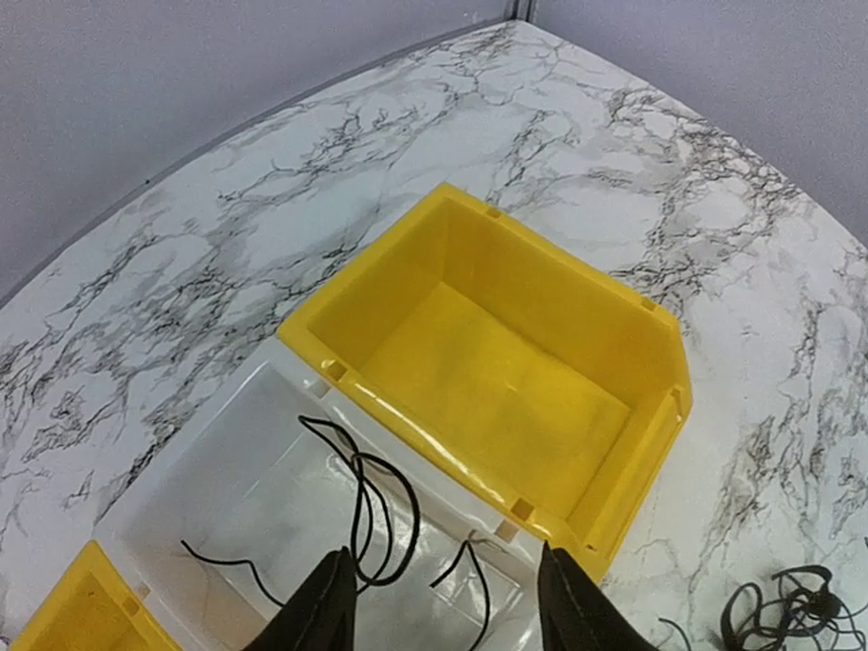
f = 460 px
- Ignoring left-right and up-down, how far ahead of the fingers along the gripper's axis is the translucent white bin at column 246, row 484?
- 10.2 centimeters
- Relative to the gripper, is the yellow bin at column 525, row 372 on the left?
- no
- In which direction and by how much should the end effector translate sideways to align with the translucent white bin at column 246, row 484?
- left 10.4 centimeters
